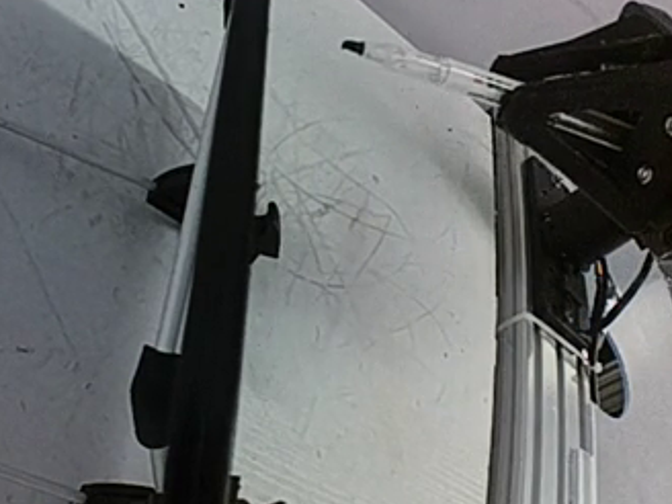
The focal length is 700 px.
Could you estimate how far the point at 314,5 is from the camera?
55.7 centimetres

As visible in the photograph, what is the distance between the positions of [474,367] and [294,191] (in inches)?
6.67

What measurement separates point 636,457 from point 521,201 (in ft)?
0.810

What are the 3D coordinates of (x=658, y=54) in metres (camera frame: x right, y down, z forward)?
(0.127, -0.071, 0.244)

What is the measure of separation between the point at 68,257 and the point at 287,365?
0.402ft

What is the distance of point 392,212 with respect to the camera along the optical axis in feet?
1.577

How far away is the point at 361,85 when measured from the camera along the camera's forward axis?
54.1cm

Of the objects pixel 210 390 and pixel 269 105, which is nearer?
pixel 210 390

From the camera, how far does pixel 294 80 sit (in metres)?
0.480

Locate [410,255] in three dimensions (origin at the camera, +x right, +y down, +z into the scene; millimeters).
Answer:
(50, 2, 471)

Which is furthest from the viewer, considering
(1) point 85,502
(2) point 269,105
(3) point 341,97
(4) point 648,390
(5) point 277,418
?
(4) point 648,390

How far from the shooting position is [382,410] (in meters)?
0.381

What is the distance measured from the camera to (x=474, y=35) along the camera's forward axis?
0.660m

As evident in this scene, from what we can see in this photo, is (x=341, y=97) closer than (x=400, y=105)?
Yes

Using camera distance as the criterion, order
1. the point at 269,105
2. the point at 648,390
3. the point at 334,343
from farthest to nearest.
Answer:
the point at 648,390
the point at 269,105
the point at 334,343

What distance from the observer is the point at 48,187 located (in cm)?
29.8

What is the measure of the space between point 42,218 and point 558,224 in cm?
43.4

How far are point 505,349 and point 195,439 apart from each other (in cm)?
44.2

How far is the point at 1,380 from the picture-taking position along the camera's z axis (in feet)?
0.796

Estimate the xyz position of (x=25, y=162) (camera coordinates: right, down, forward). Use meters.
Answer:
(-0.142, -0.040, 0.295)

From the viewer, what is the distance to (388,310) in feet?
1.398

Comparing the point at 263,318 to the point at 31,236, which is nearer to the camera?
the point at 31,236
